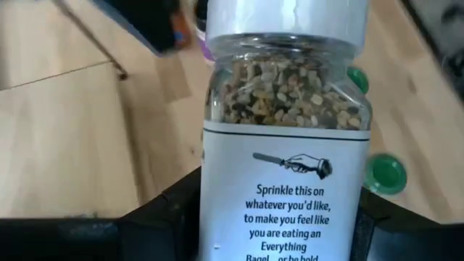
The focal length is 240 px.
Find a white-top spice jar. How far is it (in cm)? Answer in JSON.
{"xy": [286, 131], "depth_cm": 5.6}
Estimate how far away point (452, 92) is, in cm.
37.9
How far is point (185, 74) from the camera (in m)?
0.399
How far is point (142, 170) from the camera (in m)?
0.360
